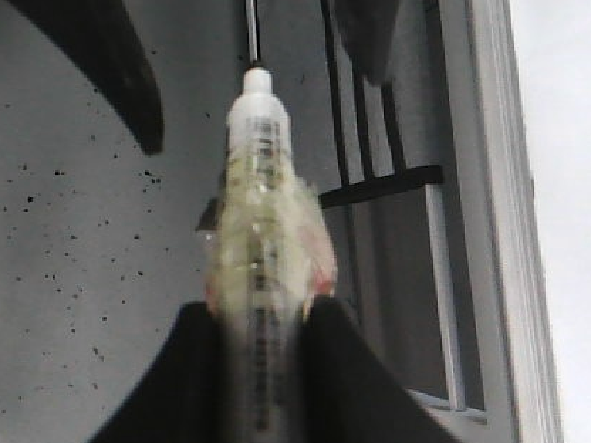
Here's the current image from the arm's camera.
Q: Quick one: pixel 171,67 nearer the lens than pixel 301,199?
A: nope
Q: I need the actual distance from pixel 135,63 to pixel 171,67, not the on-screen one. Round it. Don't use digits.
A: one hundred centimetres
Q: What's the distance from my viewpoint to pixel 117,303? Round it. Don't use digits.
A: one hundred four centimetres
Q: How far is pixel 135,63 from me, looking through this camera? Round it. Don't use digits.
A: thirteen centimetres
